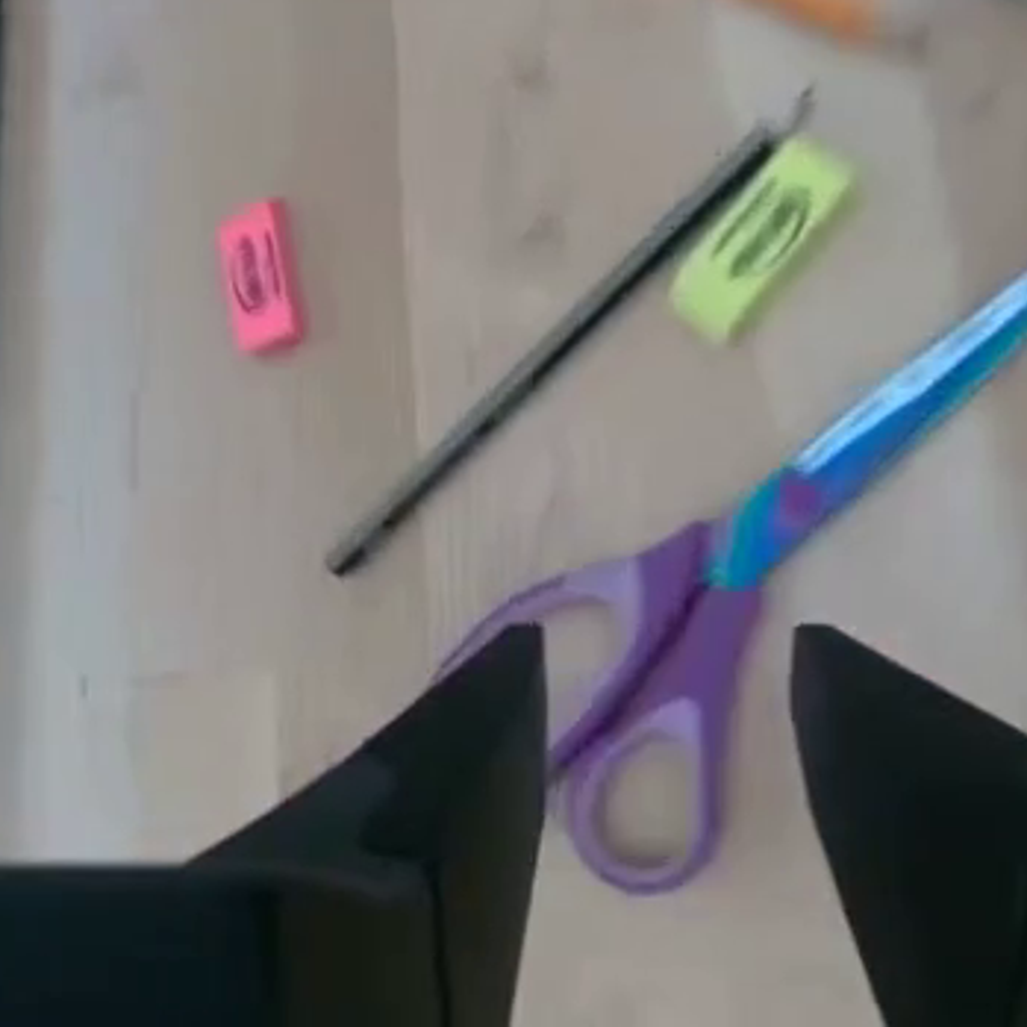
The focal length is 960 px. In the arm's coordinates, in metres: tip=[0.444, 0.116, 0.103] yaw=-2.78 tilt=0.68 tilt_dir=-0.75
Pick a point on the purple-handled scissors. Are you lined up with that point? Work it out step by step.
Purple-handled scissors: pixel (743, 604)
Spot straight below the gripper: (803, 708)
Gap right in the picture ≈ -0.012 m
Gap up in the picture ≈ 0.023 m
Picture right, in the arm's axes = (cos(yaw), sin(yaw)) = (cos(-2.78), sin(-2.78)) = (-0.935, -0.354)
Picture up, in the arm's axes = (-sin(yaw), cos(yaw)) = (0.354, -0.935)
Move = gap right × picture right + gap up × picture up = -0.012 × (-0.935, -0.354) + 0.023 × (0.354, -0.935) = (0.019, -0.017) m
Target = tip + move = (0.444, 0.116) + (0.019, -0.017) = (0.463, 0.099) m
Length of the move = √(0.019² + (-0.017)²) = 0.025 m
Lined up (within 0.02 m)? 0.025 ≥ 0.02, so no
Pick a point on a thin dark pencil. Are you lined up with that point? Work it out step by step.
Thin dark pencil: pixel (554, 351)
Spot straight below the gripper: (803, 708)
Gap right in the picture ≈ -0.056 m
Gap up in the picture ≈ 0.090 m
Picture right, in the arm's axes = (cos(yaw), sin(yaw)) = (cos(-2.78), sin(-2.78)) = (-0.935, -0.354)
Picture up, in the arm's axes = (-sin(yaw), cos(yaw)) = (0.354, -0.935)
Move = gap right × picture right + gap up × picture up = -0.056 × (-0.935, -0.354) + 0.090 × (0.354, -0.935) = (0.084, -0.064) m
Target = tip + move = (0.444, 0.116) + (0.084, -0.064) = (0.528, 0.052) m
Length of the move = √(0.084² + (-0.064)²) = 0.106 m
Lined up (within 0.02 m)? 0.106 ≥ 0.02, so no
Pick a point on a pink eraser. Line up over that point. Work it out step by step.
Pink eraser: pixel (254, 278)
Spot straight below the gripper: (803, 708)
Gap right in the picture ≈ -0.148 m
Gap up in the picture ≈ 0.123 m
Picture right, in the arm's axes = (cos(yaw), sin(yaw)) = (cos(-2.78), sin(-2.78)) = (-0.935, -0.354)
Picture up, in the arm's axes = (-sin(yaw), cos(yaw)) = (0.354, -0.935)
Move = gap right × picture right + gap up × picture up = -0.148 × (-0.935, -0.354) + 0.123 × (0.354, -0.935) = (0.182, -0.063) m
Target = tip + move = (0.444, 0.116) + (0.182, -0.063) = (0.626, 0.053) m
Length of the move = √(0.182² + (-0.063)²) = 0.193 m
Lined up before moving (within 0.02 m)? 0.193 ≥ 0.02, so no
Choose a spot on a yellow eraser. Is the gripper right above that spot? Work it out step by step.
Yellow eraser: pixel (760, 239)
Spot straight below the gripper: (803, 708)
Gap right in the picture ≈ -0.003 m
Gap up in the picture ≈ 0.109 m
Picture right, in the arm's axes = (cos(yaw), sin(yaw)) = (cos(-2.78), sin(-2.78)) = (-0.935, -0.354)
Picture up, in the arm's axes = (-sin(yaw), cos(yaw)) = (0.354, -0.935)
Move = gap right × picture right + gap up × picture up = -0.003 × (-0.935, -0.354) + 0.109 × (0.354, -0.935) = (0.041, -0.101) m
Target = tip + move = (0.444, 0.116) + (0.041, -0.101) = (0.485, 0.015) m
Length of the move = √(0.041² + (-0.101)²) = 0.109 m
Lined up (within 0.02 m)? 0.109 ≥ 0.02, so no
